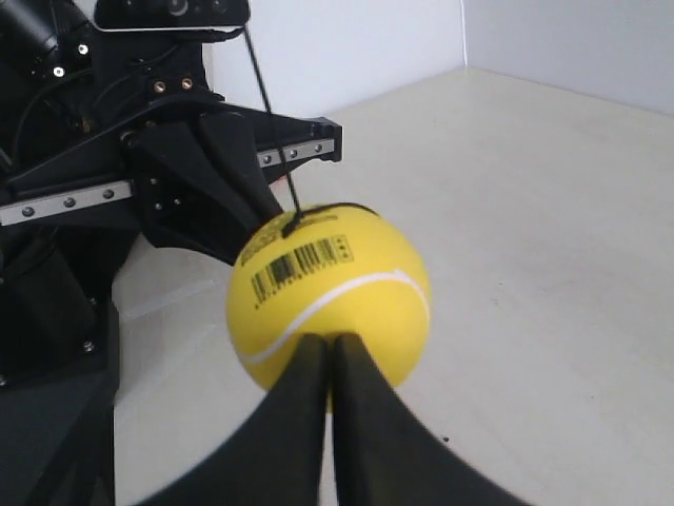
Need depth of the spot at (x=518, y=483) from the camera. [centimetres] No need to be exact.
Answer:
Depth: 29 centimetres.
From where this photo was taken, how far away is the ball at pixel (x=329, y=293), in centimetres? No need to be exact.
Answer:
Depth: 11 centimetres.
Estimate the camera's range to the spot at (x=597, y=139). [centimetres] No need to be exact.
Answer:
It's roughly 61 centimetres from the lens.
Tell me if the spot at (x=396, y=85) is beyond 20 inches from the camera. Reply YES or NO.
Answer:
YES.
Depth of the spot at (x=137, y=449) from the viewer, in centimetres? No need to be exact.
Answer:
Roughly 35 centimetres from the viewpoint.
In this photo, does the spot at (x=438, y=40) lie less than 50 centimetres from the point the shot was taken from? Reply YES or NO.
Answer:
NO.
